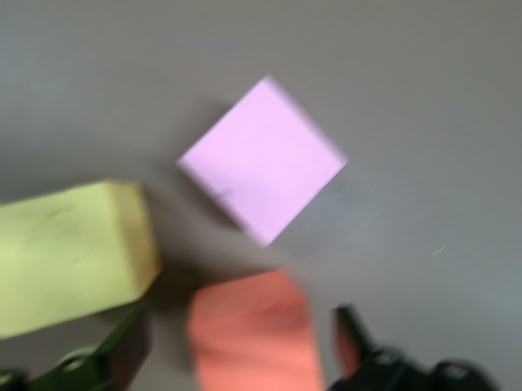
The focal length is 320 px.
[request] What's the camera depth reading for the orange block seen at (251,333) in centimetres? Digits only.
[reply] 16.1
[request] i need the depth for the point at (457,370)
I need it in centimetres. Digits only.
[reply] 9.4
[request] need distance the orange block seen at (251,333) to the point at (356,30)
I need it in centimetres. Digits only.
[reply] 21.5
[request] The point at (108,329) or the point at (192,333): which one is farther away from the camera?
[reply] point at (108,329)
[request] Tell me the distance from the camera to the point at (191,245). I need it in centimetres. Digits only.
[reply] 21.2
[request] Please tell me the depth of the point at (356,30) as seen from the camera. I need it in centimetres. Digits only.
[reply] 22.7
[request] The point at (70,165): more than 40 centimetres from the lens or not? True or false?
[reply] False.
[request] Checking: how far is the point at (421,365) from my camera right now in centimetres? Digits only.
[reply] 23.9
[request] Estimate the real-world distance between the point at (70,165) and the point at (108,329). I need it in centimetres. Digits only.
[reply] 10.9
